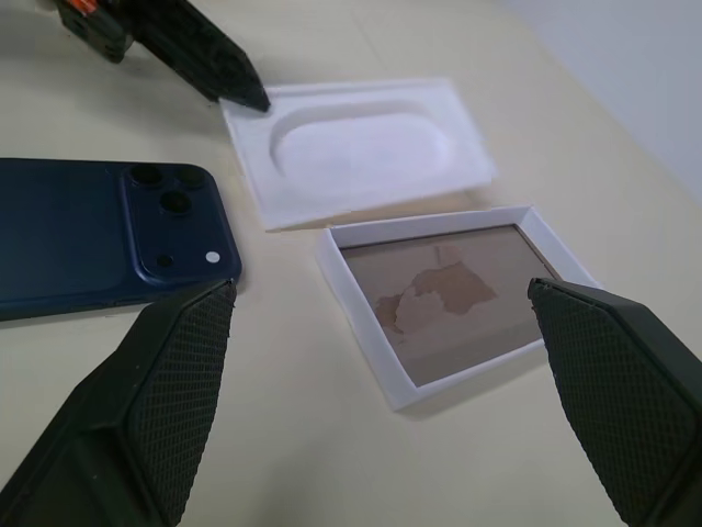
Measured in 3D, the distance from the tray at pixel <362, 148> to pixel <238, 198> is 3.6 inches.
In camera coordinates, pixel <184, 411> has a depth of 2.8 inches.
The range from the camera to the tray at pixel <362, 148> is 10.7 inches.
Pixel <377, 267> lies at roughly 9.0 inches from the camera.
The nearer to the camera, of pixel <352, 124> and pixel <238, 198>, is pixel <238, 198>.
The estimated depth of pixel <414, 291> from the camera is 9.0 inches.
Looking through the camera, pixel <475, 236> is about 10.9 inches away.
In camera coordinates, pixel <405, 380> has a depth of 6.9 inches.
